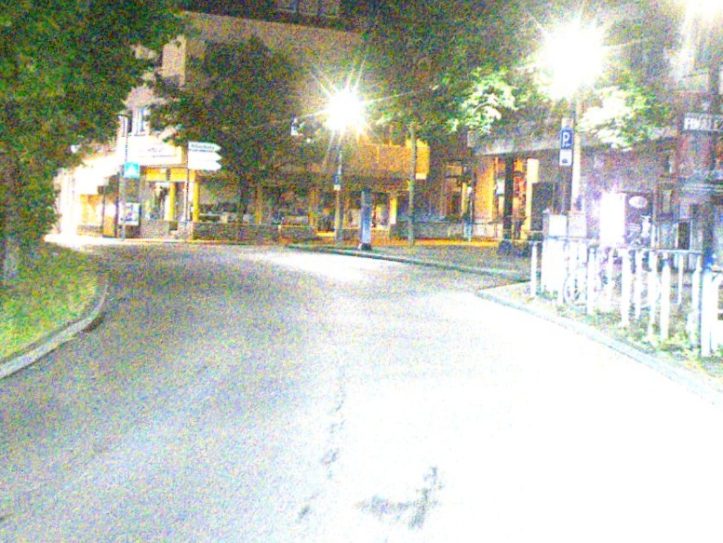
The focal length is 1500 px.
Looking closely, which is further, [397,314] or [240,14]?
[240,14]

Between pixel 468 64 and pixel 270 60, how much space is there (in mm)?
35604

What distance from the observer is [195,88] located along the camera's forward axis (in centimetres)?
6829

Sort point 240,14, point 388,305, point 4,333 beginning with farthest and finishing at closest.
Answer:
1. point 240,14
2. point 388,305
3. point 4,333

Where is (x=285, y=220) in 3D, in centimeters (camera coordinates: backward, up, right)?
(-6632, 212, -325)

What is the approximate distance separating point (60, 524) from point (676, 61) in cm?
3142

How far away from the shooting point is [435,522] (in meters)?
7.70

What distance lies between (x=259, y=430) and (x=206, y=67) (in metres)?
56.8

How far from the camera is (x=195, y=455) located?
32.1 feet

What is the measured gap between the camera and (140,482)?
8914 millimetres

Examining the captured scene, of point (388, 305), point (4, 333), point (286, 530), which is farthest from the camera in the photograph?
point (388, 305)

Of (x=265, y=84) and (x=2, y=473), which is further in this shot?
(x=265, y=84)

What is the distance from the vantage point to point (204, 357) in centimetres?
1607

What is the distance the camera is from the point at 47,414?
11.8 meters

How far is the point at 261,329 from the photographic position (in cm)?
1996

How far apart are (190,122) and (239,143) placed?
2.40m

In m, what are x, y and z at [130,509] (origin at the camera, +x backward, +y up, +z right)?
(-8.21, -1.19, -1.19)

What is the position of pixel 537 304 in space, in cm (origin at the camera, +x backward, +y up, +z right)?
(-2349, -49, 275)

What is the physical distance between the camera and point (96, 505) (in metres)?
8.29

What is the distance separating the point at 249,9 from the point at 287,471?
61.9 m

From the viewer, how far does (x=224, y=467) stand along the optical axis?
9.56 metres

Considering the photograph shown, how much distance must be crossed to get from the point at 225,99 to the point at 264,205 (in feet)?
17.5
